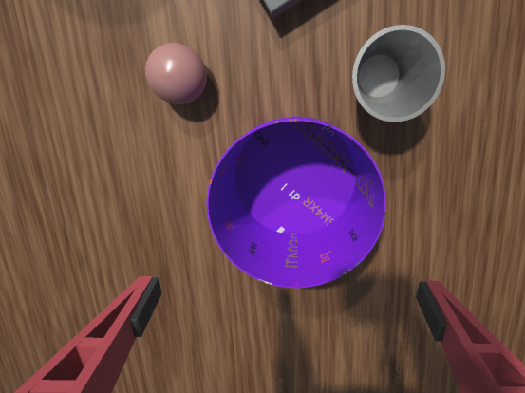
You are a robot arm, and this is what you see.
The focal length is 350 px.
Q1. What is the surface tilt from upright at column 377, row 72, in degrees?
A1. 90

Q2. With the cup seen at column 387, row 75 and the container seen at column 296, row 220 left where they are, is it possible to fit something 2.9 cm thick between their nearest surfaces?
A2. No

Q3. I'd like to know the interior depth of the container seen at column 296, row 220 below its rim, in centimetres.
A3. 6.9

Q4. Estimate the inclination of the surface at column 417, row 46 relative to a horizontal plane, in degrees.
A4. 79

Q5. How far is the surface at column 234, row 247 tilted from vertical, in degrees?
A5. 3

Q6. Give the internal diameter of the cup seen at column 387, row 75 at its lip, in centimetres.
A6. 4.9

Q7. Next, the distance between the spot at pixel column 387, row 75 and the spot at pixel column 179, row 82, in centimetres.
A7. 14.5

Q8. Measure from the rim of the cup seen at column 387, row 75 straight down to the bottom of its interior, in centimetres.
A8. 5.0

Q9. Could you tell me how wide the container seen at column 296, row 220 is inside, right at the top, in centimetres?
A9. 10.6

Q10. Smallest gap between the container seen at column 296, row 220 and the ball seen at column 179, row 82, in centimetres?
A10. 4.2

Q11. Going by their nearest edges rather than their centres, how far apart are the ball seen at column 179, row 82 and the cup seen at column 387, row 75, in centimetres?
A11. 9.9

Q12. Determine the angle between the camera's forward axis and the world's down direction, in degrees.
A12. 19

